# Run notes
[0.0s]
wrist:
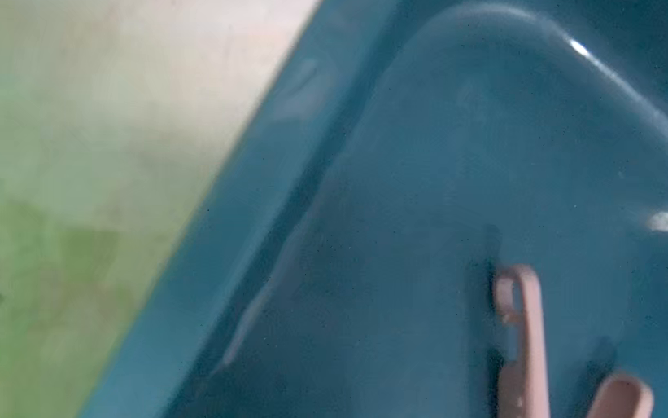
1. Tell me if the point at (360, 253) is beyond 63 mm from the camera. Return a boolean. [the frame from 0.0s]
true
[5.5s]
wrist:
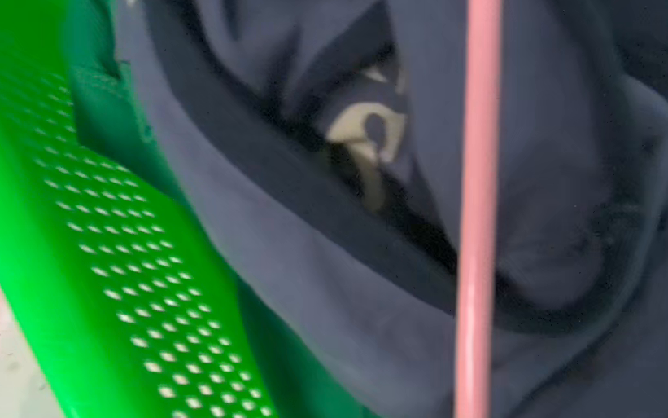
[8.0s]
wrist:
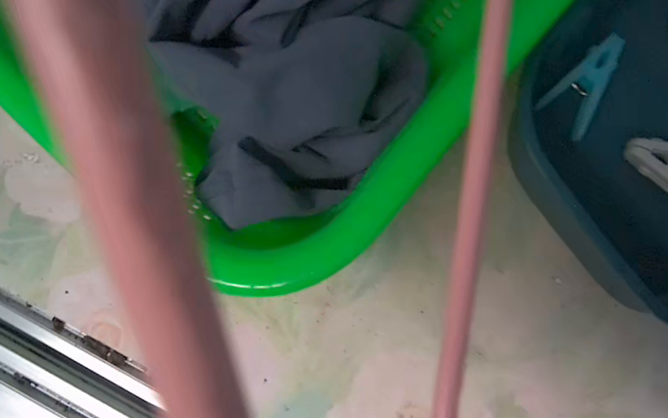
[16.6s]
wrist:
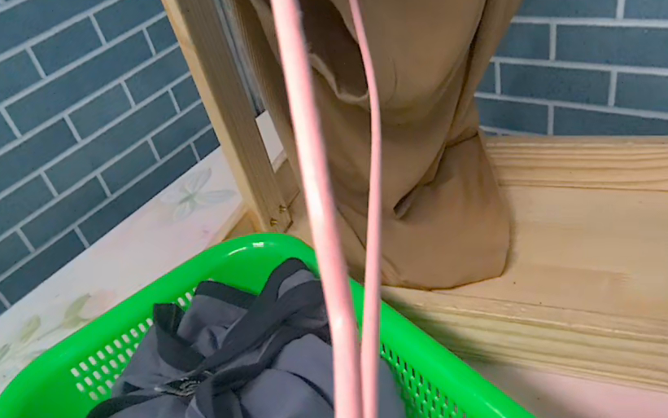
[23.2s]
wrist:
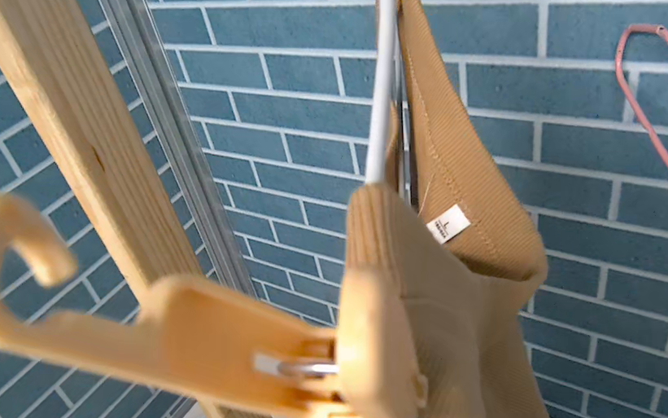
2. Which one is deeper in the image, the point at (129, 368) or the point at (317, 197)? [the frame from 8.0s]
the point at (129, 368)
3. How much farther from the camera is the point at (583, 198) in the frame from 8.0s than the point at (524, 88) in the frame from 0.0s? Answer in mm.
193 mm
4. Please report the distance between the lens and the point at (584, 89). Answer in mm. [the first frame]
~124 mm
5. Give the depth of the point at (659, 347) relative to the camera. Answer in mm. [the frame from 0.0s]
~131 mm
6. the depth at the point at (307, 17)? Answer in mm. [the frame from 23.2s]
~519 mm
